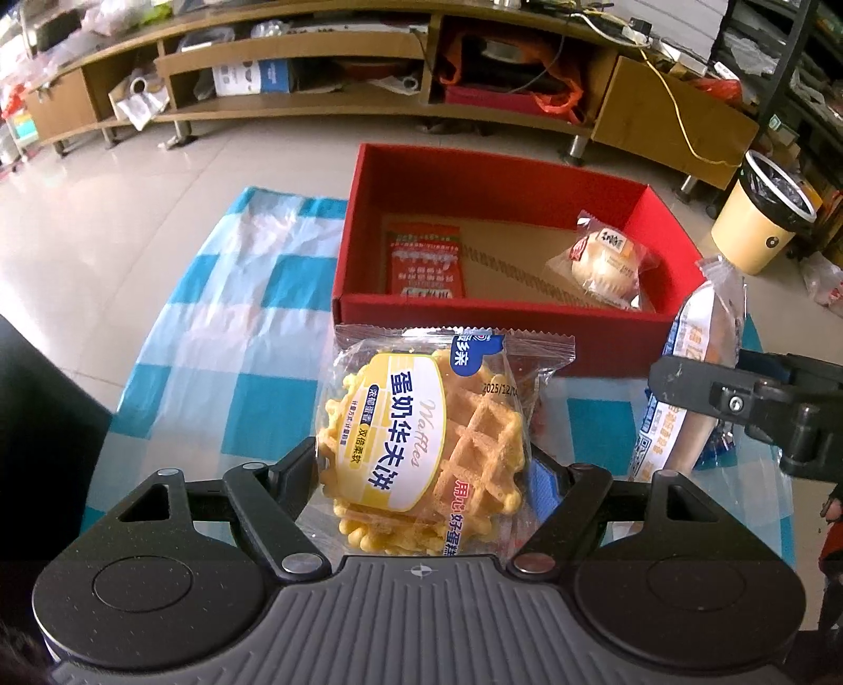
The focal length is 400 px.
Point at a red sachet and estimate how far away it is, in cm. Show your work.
Pixel: (425, 260)
Edges: (388, 260), (460, 260)
Span in pixels = 460 - 388 = 72 px
Physical span ≈ 5.7 cm
Distance = focal length * physical span / span in pixels = 400 * 5.7 / 72 = 31.7 cm
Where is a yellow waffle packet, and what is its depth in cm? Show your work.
Pixel: (422, 438)
Edges: (317, 438), (529, 445)
Span in pixels = sqrt((529 - 317)^2 + (445 - 438)^2) = 212 px
Physical span ≈ 7.3 cm
Distance = focal length * physical span / span in pixels = 400 * 7.3 / 212 = 13.8 cm
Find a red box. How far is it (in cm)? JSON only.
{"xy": [490, 174], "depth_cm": 32.6}
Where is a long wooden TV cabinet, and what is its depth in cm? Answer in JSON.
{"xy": [369, 106], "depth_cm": 77.4}
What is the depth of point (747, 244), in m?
0.729
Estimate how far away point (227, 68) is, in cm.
72.7
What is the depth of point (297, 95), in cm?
79.7
